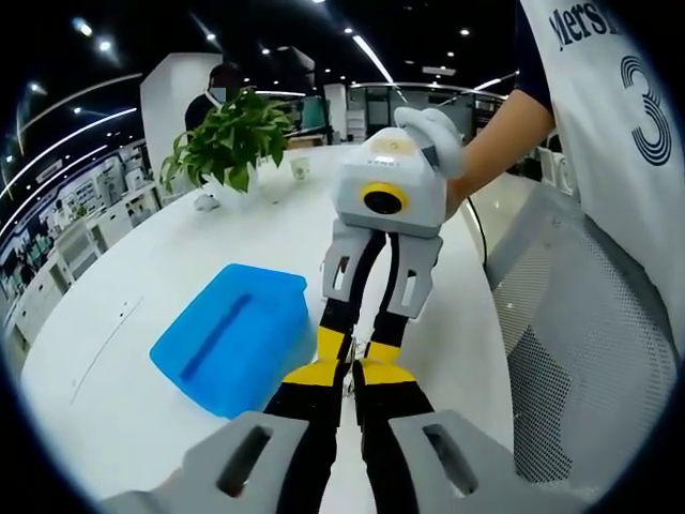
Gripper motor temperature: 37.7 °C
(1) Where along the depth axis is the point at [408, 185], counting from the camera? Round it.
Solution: 11 cm.
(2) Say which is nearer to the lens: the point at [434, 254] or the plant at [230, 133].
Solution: That's the point at [434, 254].
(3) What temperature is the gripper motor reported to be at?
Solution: The gripper motor is reported to be at 37.7 °C.
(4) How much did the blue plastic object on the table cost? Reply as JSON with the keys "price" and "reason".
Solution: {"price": null, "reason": "The photo does not show what the blue plastic object cost, so I can't tell."}
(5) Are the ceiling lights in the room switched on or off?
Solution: The ceiling lights are switched on.
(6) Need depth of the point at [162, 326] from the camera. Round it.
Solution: The depth is 25 cm.
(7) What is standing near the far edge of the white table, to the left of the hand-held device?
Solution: It is a plant with green leaves.
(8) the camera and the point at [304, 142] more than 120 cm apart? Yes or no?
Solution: yes
